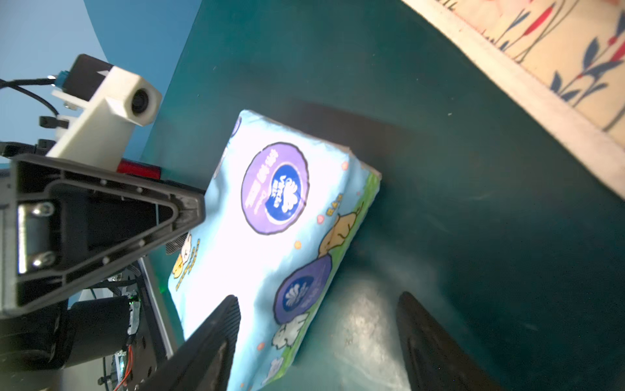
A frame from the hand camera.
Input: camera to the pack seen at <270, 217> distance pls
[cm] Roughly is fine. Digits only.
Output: 11
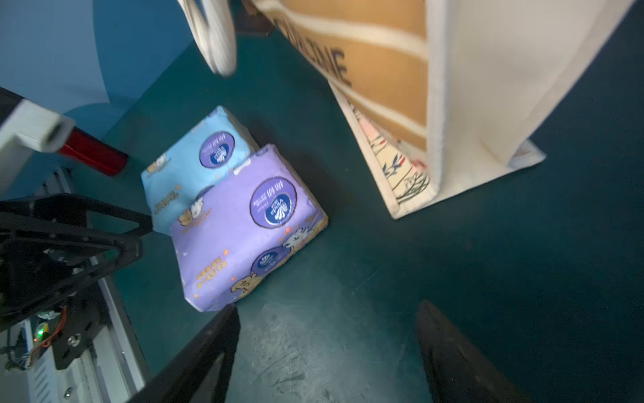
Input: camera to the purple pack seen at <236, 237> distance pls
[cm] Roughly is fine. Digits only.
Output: 20
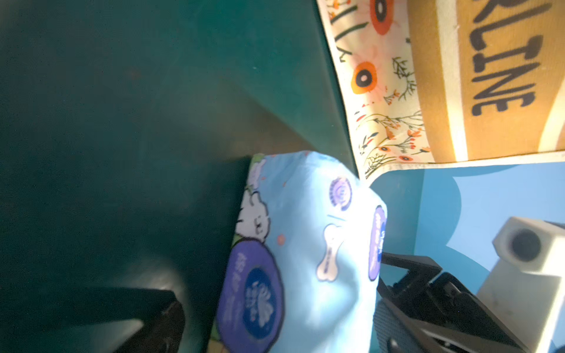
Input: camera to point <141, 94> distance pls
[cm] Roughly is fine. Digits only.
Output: 8
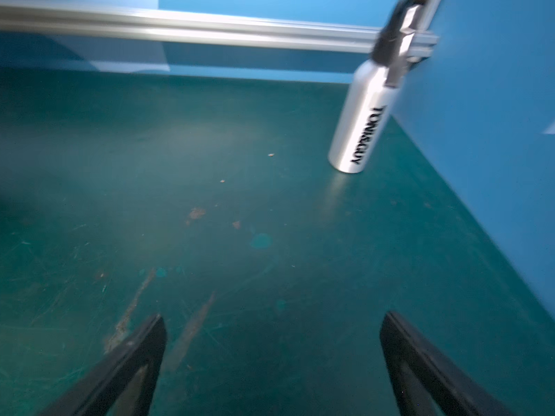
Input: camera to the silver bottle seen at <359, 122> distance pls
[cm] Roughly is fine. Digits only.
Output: 26
